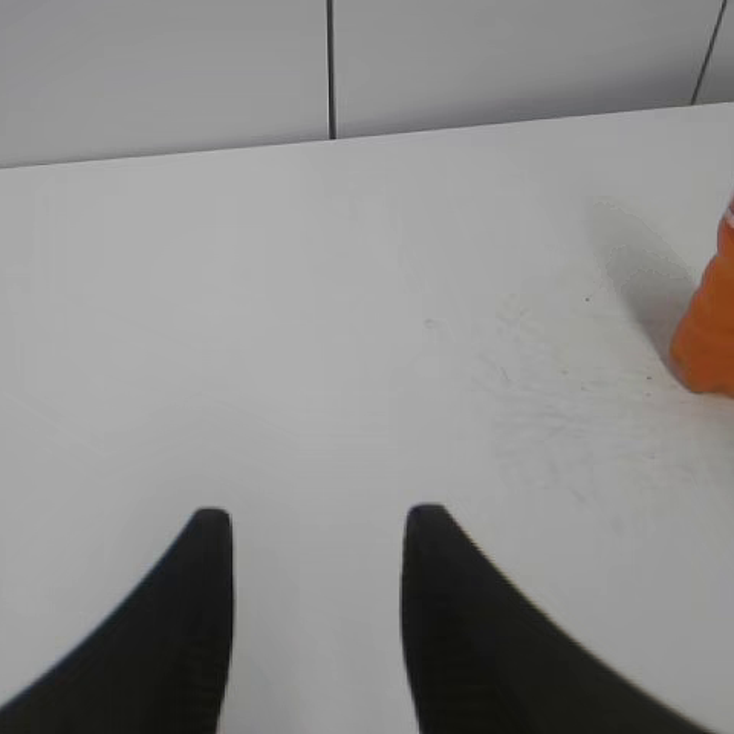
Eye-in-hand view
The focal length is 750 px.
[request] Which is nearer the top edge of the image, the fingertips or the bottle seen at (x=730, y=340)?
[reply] The bottle seen at (x=730, y=340)
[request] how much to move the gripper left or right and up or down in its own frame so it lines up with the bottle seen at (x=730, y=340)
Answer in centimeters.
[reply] 25.4 centimeters to the right, 8.7 centimeters down
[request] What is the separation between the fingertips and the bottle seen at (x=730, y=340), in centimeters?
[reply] About 42.5 centimeters
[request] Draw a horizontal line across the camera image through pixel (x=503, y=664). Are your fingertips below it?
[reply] No
